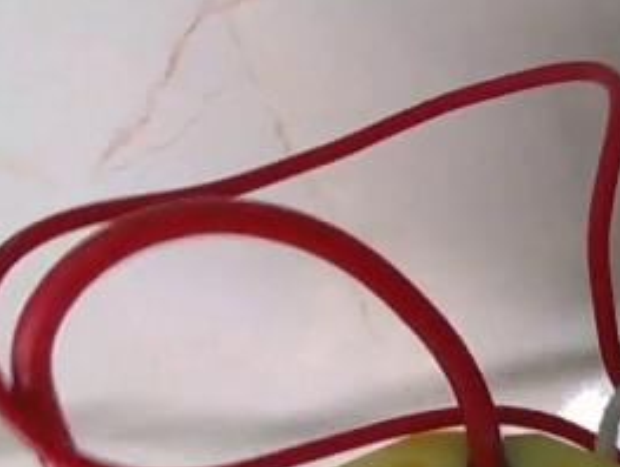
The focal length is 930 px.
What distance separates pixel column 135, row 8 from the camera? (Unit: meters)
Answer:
0.131
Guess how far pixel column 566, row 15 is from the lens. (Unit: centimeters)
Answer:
9.2
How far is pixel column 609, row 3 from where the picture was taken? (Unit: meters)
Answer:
0.088
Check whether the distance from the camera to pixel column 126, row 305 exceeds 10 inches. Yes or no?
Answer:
no
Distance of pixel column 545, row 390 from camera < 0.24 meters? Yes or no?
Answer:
yes
